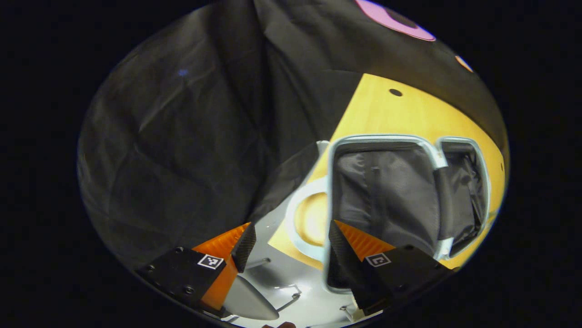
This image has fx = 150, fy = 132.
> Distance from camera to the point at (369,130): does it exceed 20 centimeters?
yes
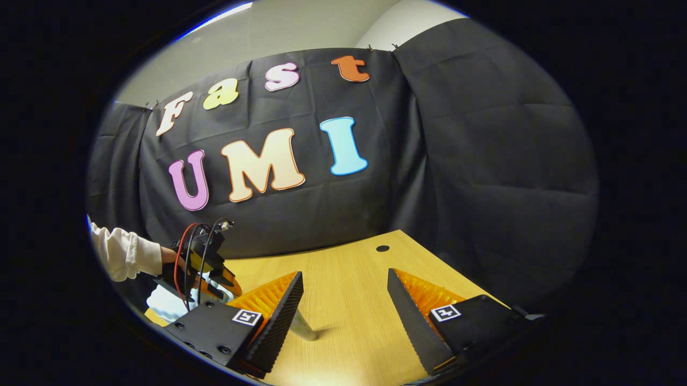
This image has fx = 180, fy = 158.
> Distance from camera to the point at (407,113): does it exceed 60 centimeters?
yes
